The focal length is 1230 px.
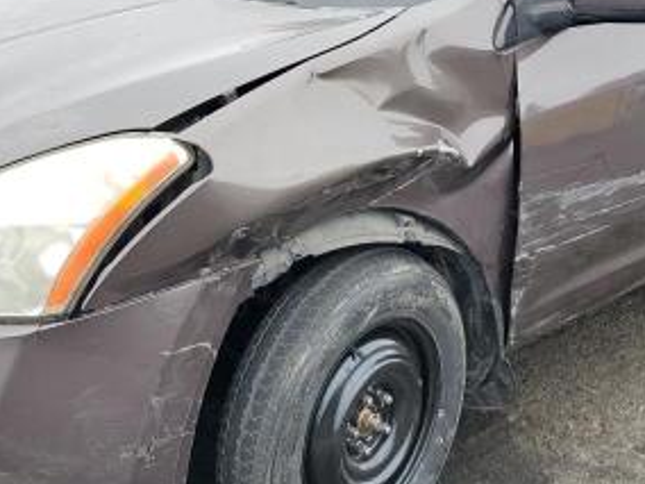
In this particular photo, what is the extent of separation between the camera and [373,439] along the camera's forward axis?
2.72 meters

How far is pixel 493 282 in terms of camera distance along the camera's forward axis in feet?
9.46

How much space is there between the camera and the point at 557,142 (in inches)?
113

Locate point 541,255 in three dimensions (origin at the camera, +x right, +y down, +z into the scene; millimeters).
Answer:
(521, 31, 2952)

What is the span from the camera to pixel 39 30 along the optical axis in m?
2.66

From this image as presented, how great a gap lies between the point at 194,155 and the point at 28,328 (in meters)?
0.43

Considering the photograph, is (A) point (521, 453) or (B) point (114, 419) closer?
(B) point (114, 419)

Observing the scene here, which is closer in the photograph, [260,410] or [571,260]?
[260,410]

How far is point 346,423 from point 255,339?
1.07 ft

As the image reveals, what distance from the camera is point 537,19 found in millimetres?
2809

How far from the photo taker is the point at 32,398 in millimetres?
2098

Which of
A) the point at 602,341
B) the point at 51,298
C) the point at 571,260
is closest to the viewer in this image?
the point at 51,298

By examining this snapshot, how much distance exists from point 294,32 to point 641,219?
1.17 metres

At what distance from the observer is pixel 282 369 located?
237cm

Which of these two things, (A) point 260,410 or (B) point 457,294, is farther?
(B) point 457,294

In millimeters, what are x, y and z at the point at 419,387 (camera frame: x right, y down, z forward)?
(216, 325, 2789)

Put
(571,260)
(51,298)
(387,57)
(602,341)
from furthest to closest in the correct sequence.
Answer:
(602,341) → (571,260) → (387,57) → (51,298)

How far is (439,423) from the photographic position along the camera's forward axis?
112 inches

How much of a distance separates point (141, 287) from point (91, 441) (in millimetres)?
289

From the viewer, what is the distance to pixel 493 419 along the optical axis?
3.44m

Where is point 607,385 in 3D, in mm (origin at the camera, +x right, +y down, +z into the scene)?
(838, 419, 3678)

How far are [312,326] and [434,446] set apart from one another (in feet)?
2.03

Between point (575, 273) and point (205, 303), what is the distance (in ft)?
3.99
